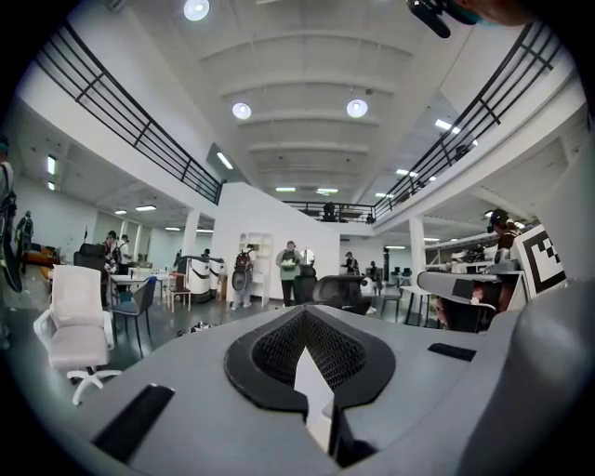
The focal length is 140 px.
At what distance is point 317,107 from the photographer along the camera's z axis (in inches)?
152.10

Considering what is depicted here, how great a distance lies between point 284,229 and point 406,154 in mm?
6053

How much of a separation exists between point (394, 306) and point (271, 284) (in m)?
3.494

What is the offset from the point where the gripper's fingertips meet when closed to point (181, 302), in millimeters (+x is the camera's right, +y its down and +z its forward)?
(-2618, 1371, 2221)

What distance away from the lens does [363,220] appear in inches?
235.17

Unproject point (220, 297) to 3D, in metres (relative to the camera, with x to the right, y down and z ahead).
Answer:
(-2.056, 1.519, 3.106)

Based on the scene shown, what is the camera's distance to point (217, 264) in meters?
3.339

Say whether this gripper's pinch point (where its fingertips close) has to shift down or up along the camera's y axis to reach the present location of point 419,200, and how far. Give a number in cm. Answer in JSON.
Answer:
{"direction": "up", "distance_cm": 90.2}

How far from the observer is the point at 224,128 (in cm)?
391.7

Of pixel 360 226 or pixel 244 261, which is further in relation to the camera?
pixel 360 226

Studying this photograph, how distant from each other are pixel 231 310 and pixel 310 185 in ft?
25.708

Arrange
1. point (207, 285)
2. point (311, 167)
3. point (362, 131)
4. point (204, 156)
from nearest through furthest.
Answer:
point (207, 285) < point (204, 156) < point (362, 131) < point (311, 167)

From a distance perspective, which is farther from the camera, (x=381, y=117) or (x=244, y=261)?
(x=381, y=117)

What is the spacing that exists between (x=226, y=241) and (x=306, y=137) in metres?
5.150

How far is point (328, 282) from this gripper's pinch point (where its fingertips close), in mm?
660

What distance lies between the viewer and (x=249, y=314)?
97.88 inches

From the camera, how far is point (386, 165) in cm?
478.7

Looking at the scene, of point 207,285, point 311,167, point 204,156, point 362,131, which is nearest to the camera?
point 207,285

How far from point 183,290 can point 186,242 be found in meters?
1.406

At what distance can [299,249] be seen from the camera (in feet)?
12.678

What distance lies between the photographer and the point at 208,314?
6.932ft

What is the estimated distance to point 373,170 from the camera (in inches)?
218.17

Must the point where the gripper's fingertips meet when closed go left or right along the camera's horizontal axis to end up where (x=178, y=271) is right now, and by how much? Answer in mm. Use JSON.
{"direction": "left", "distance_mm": 2755}

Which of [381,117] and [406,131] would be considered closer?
[406,131]

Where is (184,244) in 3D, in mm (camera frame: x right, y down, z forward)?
(-3067, 182, 3039)

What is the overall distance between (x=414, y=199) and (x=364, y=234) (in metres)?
2.707

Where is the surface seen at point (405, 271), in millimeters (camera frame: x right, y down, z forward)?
(5705, 1928, 6620)
